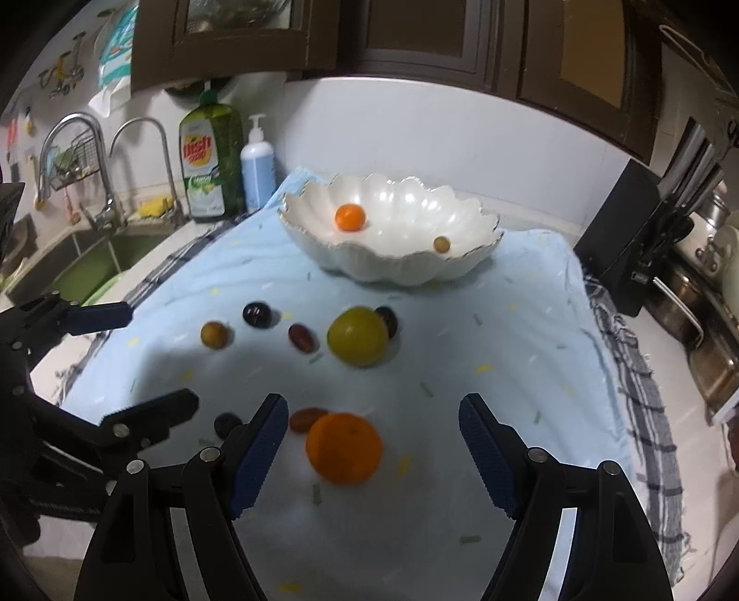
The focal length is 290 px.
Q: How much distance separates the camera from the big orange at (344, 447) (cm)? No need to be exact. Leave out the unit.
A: 15
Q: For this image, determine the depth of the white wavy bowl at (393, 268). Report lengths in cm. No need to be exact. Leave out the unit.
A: 26
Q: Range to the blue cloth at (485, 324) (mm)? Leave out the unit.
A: 278
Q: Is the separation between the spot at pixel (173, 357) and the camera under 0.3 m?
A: Yes
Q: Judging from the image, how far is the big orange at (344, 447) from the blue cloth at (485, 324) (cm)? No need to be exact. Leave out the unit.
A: 20
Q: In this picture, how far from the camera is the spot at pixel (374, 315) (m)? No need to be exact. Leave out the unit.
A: 0.22
